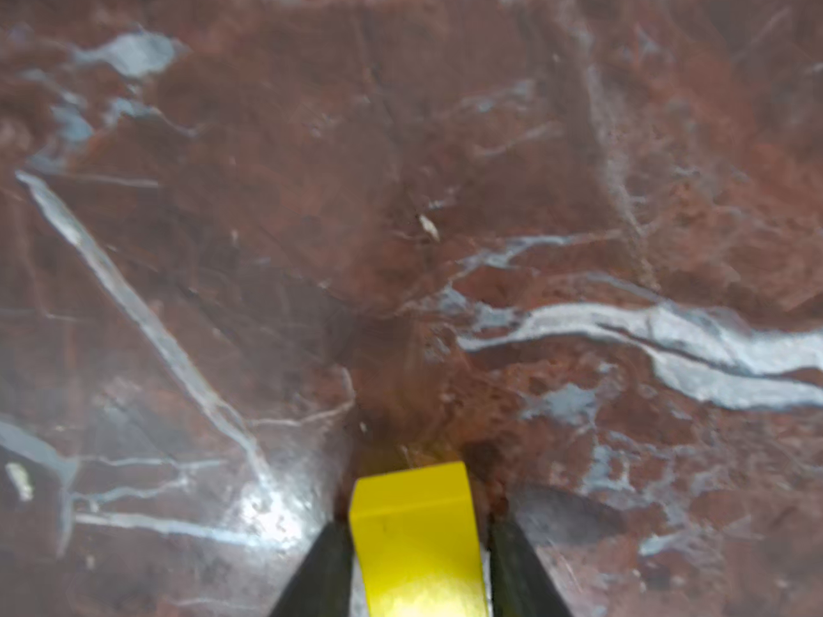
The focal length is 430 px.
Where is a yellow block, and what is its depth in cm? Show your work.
Position in the image: (413, 511)
Edge pixels: (366, 590), (482, 572)
Span in the image = √((482 - 366)² + (590 - 572)²) = 117 px
Physical span ≈ 2.3 cm
Depth = focal length × physical span / span in the image = 430 × 2.3 / 117 = 8.5 cm
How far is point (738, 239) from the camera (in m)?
0.087
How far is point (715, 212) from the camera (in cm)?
8.6
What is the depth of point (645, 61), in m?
0.082
